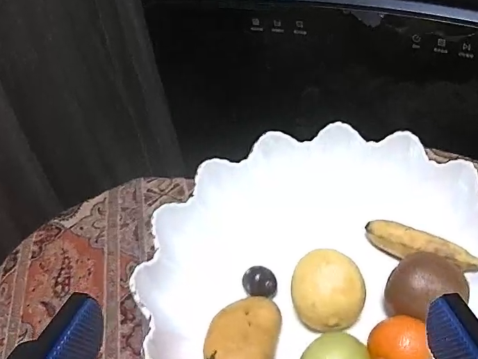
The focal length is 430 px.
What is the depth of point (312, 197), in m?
0.379
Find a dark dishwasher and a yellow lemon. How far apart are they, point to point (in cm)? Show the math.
Dark dishwasher: pixel (374, 69), depth ≈ 46.4 cm
Yellow lemon: pixel (327, 288), depth ≈ 27.9 cm
Difference across the image ≈ 21.6 cm
Depth difference = 46.4 - 27.9 = 18.5 cm
Straight-line distance = √(difference across the image² + depth difference²) = √(21.6² + 18.5²) = 28.4 cm
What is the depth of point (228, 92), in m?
0.581
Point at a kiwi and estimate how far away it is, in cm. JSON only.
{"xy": [424, 282], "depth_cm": 27.2}
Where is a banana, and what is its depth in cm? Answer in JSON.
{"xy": [423, 244], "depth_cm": 31.3}
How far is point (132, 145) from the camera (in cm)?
66.4
